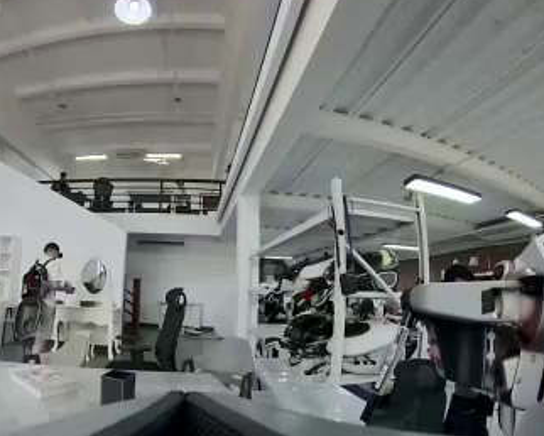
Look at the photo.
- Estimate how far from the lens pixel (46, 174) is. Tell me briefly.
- About 6.23 m from the camera.
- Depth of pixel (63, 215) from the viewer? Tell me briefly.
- About 3.45 m from the camera.
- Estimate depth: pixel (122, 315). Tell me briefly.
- Maybe 3.56 m.
